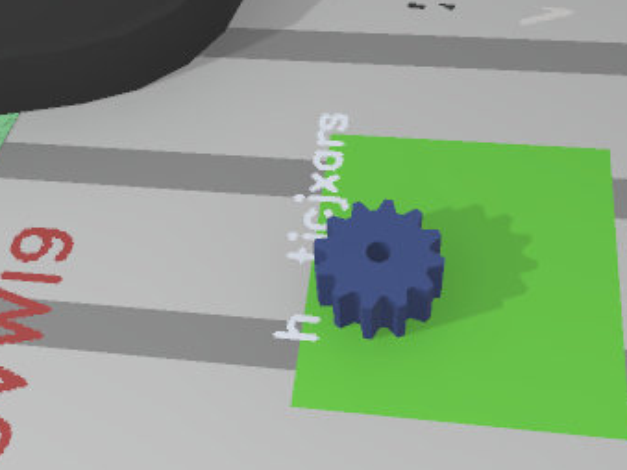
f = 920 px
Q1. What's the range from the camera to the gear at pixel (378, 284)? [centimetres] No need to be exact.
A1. 20 centimetres from the camera.

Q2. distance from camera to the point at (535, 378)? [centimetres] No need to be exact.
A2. The camera is 21 centimetres from the point at (535, 378).

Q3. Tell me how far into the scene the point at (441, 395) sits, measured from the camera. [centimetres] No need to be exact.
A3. Looks like 20 centimetres.

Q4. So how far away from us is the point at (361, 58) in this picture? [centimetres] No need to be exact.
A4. 26 centimetres.

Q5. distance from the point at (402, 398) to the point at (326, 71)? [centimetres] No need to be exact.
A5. My estimate is 10 centimetres.

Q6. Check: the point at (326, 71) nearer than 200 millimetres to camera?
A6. no

